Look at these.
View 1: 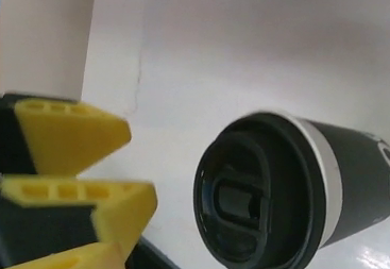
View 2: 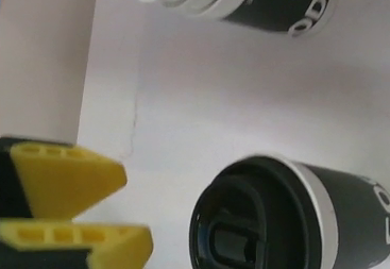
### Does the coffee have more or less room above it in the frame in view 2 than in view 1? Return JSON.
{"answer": "more"}

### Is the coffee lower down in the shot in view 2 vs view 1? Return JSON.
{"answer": "yes"}

